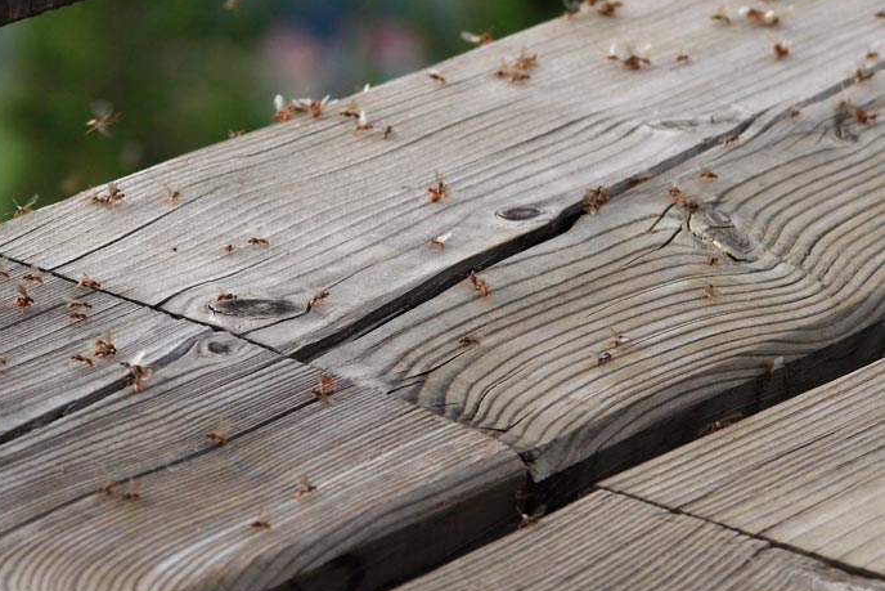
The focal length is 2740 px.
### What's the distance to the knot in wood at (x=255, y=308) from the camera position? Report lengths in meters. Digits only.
0.929

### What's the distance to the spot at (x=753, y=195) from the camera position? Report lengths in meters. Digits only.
0.951

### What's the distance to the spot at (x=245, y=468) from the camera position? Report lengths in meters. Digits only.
0.905

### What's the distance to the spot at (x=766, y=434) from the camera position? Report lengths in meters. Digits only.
0.911

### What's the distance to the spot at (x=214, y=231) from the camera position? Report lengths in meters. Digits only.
0.943

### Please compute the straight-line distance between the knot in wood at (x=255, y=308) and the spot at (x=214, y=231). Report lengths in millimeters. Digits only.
33

